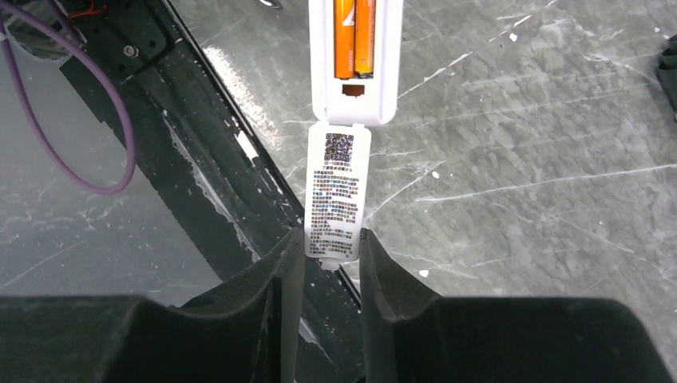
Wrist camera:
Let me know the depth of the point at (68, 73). 34.8 cm
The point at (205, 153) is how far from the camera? 35.9 cm
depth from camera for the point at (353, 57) 18.0 cm
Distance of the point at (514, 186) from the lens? 34.3 cm
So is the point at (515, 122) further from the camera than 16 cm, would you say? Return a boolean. true
